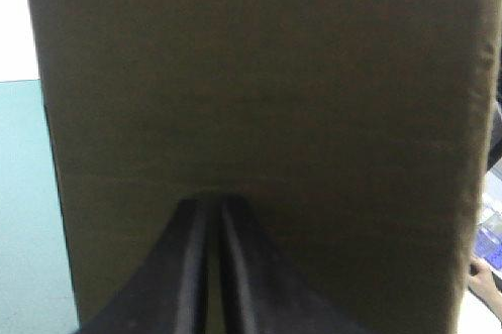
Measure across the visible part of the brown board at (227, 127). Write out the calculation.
Physical size ≈ 9.5 cm
Opposite edges: (51, 127), (487, 127)
Size in pixels = 487 − 51 = 436 px
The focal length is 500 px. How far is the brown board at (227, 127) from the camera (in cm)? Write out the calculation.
Depth = focal length × physical size / size in pixels = 500 × 9.5 / 436 = 10.9 cm
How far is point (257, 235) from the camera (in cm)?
9.6
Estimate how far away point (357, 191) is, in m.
0.108
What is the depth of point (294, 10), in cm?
10.1
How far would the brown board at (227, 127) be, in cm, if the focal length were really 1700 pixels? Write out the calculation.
Depth = focal length × physical size / size in pixels = 1700 × 9.5 / 436 = 37.0 cm
